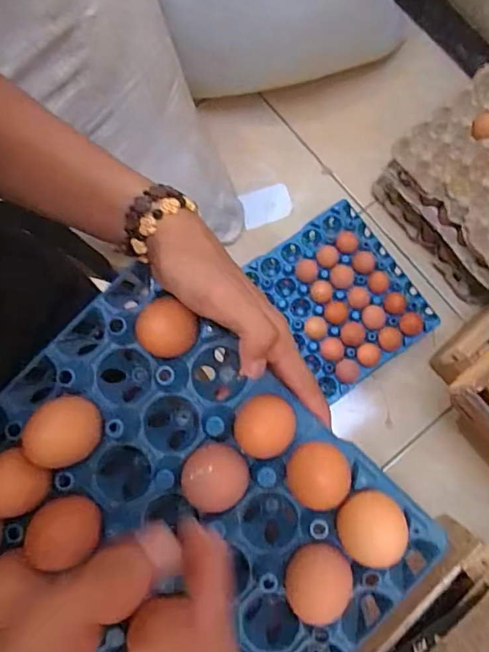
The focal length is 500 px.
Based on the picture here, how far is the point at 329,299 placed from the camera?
86.9 cm

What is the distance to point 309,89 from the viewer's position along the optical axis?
40.30 inches

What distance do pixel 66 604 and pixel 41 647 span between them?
0.016 meters

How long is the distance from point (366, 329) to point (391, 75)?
56.9 cm

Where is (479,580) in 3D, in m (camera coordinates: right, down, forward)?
(0.225, 0.241, 0.462)

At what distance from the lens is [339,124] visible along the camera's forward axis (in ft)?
3.329

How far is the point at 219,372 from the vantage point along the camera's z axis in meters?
0.380

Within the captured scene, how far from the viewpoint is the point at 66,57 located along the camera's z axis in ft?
2.058

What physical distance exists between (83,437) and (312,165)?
83.2 cm

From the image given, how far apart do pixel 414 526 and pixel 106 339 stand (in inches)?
9.52

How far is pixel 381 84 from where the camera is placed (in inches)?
39.93

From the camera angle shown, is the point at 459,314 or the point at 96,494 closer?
the point at 96,494

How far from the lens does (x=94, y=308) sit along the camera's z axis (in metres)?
0.360

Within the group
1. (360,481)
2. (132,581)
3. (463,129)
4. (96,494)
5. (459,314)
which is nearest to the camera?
(132,581)

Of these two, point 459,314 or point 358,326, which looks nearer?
point 358,326

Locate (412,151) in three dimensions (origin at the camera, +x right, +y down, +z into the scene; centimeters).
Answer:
(28.3, -29.3, 79.8)

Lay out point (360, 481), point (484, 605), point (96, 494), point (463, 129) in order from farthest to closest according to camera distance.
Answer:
point (463, 129), point (484, 605), point (96, 494), point (360, 481)

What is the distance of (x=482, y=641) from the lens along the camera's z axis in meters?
0.391

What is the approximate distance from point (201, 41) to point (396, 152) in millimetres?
377

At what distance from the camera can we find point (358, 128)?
3.311 feet

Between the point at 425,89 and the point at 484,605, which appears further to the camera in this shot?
the point at 425,89

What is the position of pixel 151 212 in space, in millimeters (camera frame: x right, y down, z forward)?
(-53, -68, 302)

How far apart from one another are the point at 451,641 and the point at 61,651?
35.5 centimetres
